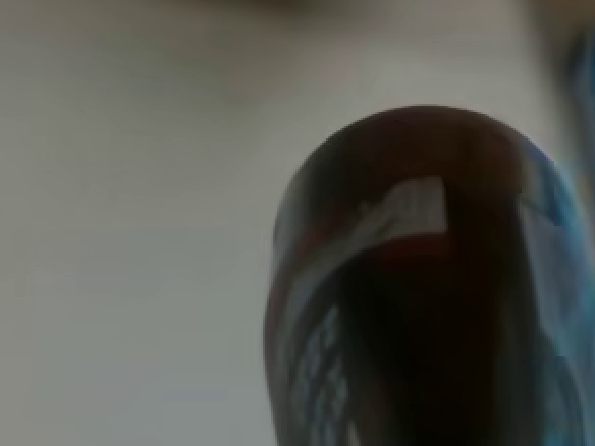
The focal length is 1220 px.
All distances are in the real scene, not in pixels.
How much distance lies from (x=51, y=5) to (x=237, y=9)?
46 mm

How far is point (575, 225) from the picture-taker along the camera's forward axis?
0.973 feet

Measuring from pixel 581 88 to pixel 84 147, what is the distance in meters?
0.126

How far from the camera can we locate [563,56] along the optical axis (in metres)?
0.304

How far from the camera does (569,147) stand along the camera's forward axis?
1.004ft

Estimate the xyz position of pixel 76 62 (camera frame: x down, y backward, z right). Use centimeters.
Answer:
(-4.0, -32.0, -5.5)

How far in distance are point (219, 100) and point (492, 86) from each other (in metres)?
0.069

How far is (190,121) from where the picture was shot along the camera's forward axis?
31.8 cm

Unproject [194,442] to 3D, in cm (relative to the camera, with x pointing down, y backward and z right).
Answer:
(5.8, -32.6, -2.7)

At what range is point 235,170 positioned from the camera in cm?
31.7

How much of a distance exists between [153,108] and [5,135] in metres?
0.038

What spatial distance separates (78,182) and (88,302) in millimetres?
31

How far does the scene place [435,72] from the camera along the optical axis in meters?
0.309

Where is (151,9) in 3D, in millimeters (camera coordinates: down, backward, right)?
(-52, -316, -35)

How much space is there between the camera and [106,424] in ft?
1.077

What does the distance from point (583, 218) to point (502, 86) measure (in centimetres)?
3.9

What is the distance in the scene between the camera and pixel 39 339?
1.077 feet

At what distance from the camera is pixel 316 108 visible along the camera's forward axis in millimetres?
313
